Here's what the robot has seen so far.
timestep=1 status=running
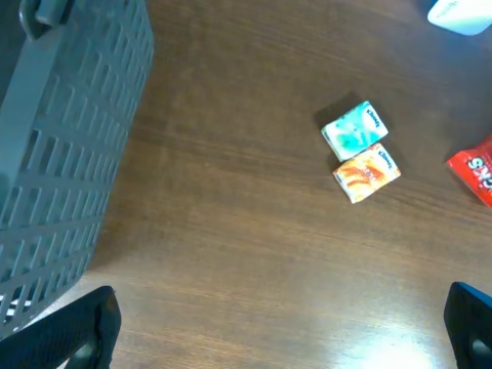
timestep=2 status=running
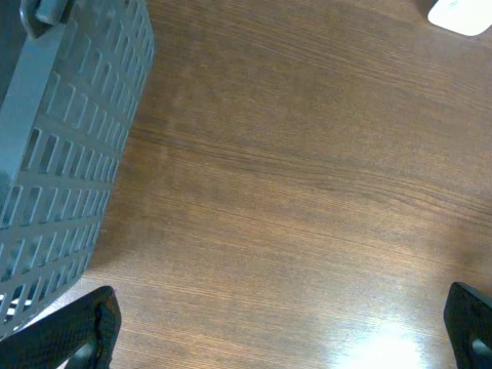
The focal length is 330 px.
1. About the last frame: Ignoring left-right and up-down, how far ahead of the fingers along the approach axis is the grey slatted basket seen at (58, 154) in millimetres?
161
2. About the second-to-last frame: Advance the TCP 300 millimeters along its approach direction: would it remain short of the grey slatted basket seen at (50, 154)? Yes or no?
No.
